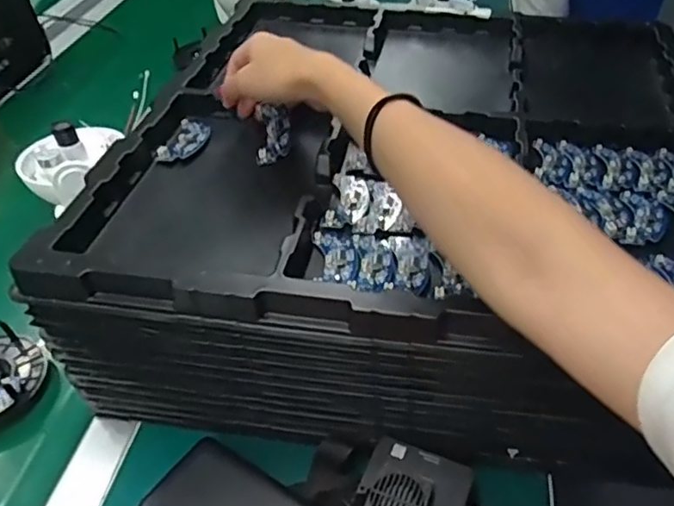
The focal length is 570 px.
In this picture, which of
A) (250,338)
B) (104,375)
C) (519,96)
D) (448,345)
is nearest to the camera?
(448,345)

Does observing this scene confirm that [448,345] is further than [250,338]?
No

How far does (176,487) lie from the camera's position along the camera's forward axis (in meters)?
0.450

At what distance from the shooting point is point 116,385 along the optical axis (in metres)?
0.488

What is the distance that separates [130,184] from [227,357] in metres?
0.181

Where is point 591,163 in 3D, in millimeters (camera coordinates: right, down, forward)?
(227, -80, 492)

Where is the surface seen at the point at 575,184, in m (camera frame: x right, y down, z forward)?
(0.203, -0.058, 0.471)

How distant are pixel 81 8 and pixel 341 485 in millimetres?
1130

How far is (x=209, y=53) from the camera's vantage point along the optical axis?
25.42 inches

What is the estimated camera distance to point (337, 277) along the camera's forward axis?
40.6cm

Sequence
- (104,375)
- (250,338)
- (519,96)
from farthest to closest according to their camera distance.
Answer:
(519,96) > (104,375) > (250,338)

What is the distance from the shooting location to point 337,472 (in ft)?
1.481

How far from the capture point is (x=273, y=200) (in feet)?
1.676

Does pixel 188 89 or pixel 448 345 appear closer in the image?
pixel 448 345

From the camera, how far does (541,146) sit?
512mm

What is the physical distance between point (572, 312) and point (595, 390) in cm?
3.8

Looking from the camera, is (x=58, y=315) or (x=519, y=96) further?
(x=519, y=96)

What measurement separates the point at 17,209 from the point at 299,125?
63.1cm

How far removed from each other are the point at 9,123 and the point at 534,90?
0.801 meters

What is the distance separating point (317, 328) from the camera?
1.261ft

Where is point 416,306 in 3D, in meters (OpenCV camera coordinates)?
(0.051, 0.034, 0.362)

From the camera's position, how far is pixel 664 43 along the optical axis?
0.626m

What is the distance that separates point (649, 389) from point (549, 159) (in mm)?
315
